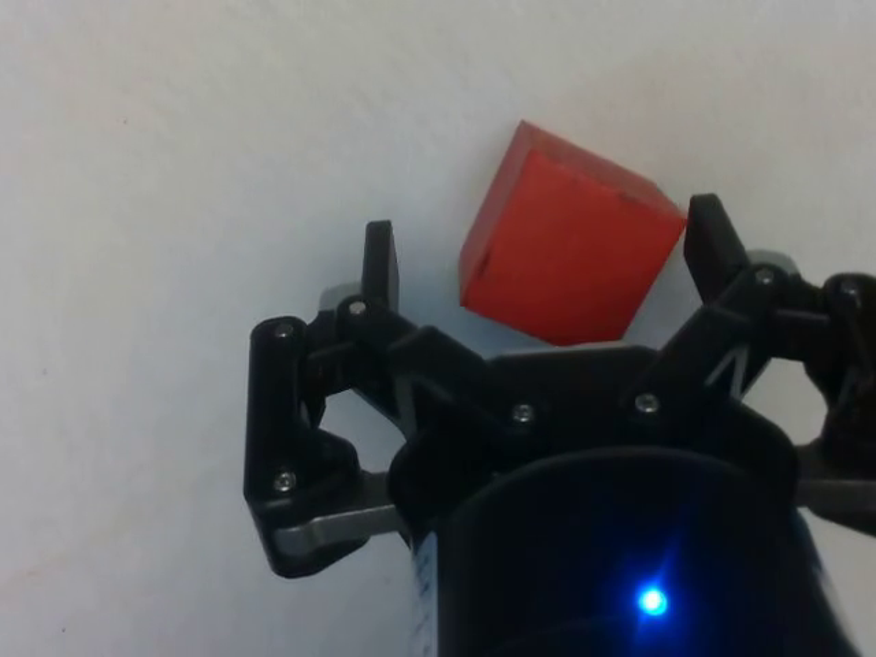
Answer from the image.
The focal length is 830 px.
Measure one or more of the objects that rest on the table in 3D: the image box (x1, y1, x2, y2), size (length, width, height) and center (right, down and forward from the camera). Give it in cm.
- red cube: [460, 122, 686, 345], [5.0, 4.8, 6.0], [3.6, -3.0, 25.5] cm

